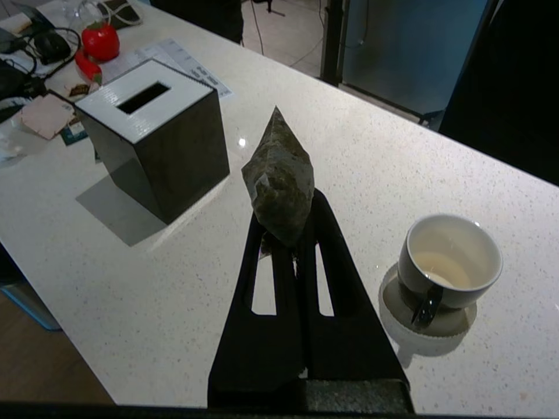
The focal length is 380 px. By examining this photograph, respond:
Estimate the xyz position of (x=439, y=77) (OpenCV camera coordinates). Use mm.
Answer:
(662, -548, 1581)

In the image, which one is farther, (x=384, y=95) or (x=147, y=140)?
(x=384, y=95)

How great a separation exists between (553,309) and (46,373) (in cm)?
143.1

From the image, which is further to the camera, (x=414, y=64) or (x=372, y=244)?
(x=414, y=64)

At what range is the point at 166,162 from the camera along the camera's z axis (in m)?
0.470

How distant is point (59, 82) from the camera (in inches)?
31.23

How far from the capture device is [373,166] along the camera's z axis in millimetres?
584

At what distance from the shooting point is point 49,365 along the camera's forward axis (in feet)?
4.086

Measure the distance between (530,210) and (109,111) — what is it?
562 mm

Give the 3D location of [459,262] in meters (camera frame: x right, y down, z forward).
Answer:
(0.190, 0.056, 0.405)

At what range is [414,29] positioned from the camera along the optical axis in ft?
4.946

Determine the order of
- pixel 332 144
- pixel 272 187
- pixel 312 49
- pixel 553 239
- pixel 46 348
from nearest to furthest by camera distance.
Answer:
pixel 272 187 → pixel 553 239 → pixel 332 144 → pixel 46 348 → pixel 312 49

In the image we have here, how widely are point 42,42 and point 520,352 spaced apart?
1.096 metres

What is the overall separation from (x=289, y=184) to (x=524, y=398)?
409mm

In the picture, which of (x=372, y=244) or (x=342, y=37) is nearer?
(x=372, y=244)

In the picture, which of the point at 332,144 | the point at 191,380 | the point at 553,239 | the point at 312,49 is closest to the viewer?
the point at 191,380

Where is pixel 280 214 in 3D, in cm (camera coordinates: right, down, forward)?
(0.0, 0.1, 9.6)

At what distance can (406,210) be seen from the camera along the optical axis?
52.6 centimetres

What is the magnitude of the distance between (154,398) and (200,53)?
712 mm

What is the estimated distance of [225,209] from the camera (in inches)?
21.39

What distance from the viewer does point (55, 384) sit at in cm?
120.6

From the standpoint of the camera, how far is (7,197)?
57.1 centimetres

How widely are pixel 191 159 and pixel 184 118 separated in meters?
0.063
